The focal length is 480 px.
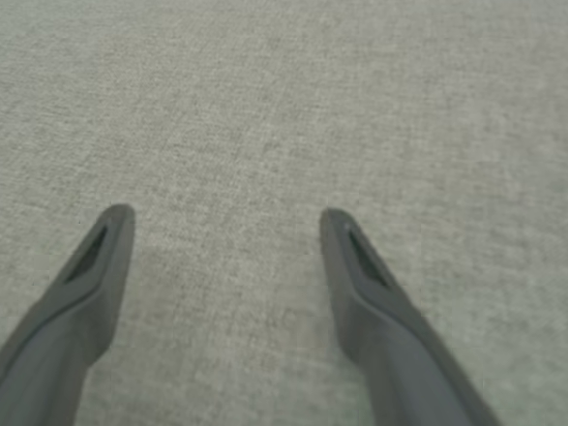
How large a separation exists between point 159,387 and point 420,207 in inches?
2.88

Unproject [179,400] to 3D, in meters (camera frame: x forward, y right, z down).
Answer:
(0.092, -0.020, 0.036)

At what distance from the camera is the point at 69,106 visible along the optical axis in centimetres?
15.7

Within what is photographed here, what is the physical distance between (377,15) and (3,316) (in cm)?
16.8

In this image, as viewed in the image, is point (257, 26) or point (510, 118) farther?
point (257, 26)

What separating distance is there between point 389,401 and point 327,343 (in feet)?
0.089

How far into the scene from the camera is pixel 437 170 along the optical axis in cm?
12.8

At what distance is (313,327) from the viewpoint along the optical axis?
0.100m

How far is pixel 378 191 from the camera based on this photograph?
0.124 meters

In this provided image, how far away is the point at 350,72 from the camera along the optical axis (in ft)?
0.529

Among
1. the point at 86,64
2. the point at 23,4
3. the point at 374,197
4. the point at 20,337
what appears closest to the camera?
the point at 20,337

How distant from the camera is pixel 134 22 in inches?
7.92

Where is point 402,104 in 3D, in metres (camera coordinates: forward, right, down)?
(0.148, 0.036, -0.033)

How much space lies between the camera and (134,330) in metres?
0.101

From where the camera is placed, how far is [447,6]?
19.3 centimetres

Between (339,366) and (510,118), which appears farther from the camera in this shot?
(510,118)

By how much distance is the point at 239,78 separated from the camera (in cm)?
16.2

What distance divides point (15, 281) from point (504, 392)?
108 mm

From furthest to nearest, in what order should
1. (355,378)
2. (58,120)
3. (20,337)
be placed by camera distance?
1. (58,120)
2. (355,378)
3. (20,337)

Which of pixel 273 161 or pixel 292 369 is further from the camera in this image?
pixel 273 161

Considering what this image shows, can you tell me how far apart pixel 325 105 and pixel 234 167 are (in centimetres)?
3.8

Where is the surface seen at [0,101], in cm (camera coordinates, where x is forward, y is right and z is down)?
(16.3, -10.4, -4.1)

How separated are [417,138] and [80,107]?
110 mm
